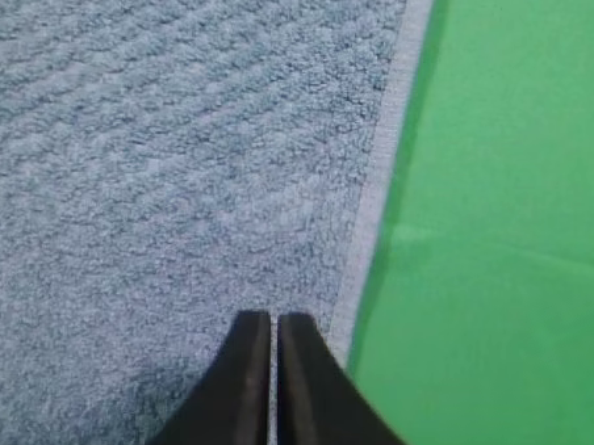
<question>What depth does the camera see pixel <494, 54> at? Answer in cm. Tell me briefly.</question>
<answer>Pixel <494, 54> is at a depth of 19 centimetres.</answer>
<question>Quick one: depth of pixel <519, 418>? Answer in cm. Tell me briefly.</question>
<answer>The z-distance from the camera to pixel <519, 418> is 20 centimetres.</answer>
<question>I want to know how far pixel <107, 239> is from the camera. Answer in cm. Tell me briefly.</question>
<answer>In this image, the depth of pixel <107, 239> is roughly 19 centimetres.</answer>
<question>how far apart pixel <543, 399> and pixel <238, 307>
Answer in cm. Tell me briefly.</question>
<answer>The distance from pixel <543, 399> to pixel <238, 307> is 9 centimetres.</answer>
<question>What depth would a depth sensor at the camera report for pixel <154, 315>? Answer in cm. Tell me briefly.</question>
<answer>Pixel <154, 315> appears at a camera distance of 19 centimetres.</answer>
